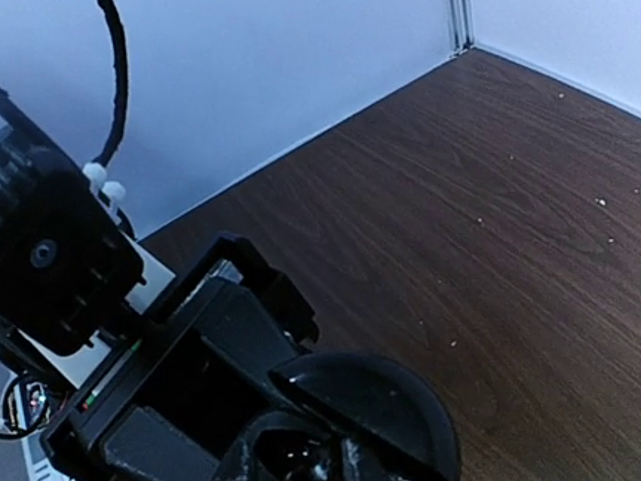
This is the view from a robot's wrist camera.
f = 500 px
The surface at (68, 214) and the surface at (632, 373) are 43 cm apart.
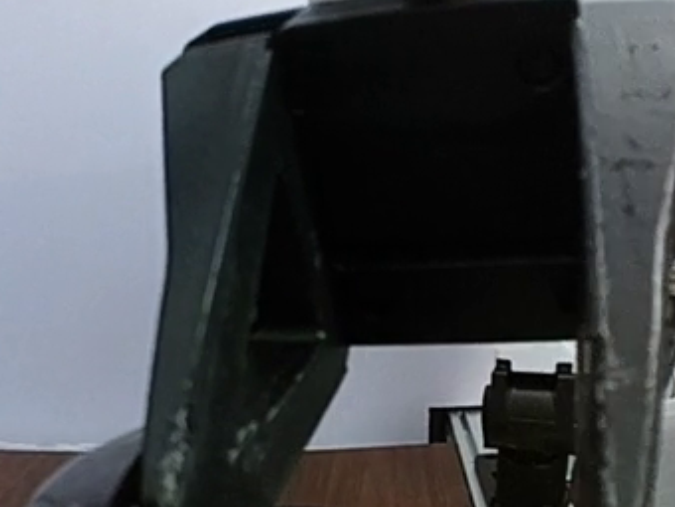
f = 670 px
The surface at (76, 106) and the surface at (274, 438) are 69 cm apart.
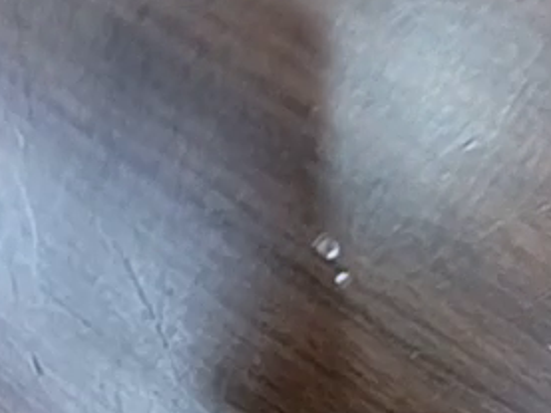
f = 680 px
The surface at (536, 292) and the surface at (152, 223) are 7 cm apart.
